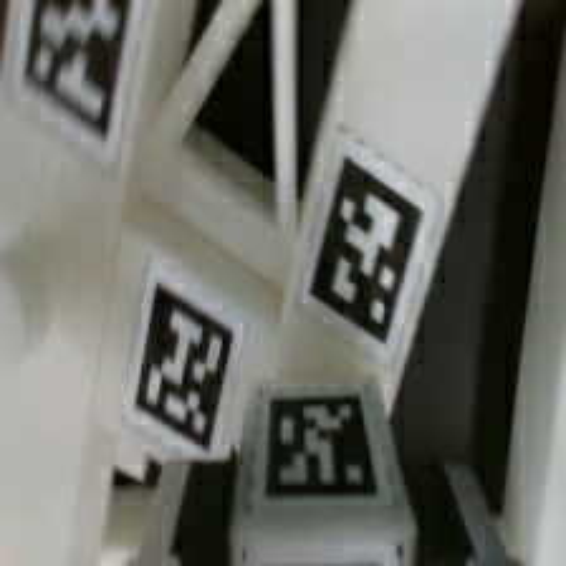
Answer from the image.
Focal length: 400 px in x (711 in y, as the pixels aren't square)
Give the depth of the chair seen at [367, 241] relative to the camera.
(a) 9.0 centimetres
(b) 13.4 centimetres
(a)
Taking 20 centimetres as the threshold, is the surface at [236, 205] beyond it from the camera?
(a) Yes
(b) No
(b)
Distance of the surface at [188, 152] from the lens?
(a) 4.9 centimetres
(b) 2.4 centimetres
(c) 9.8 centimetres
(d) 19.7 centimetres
(c)
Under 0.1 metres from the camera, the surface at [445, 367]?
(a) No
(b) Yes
(a)
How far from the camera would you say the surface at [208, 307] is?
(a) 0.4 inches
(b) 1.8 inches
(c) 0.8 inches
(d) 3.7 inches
(d)
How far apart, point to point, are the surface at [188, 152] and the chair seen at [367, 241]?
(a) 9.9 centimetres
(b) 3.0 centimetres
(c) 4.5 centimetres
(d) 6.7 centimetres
(c)
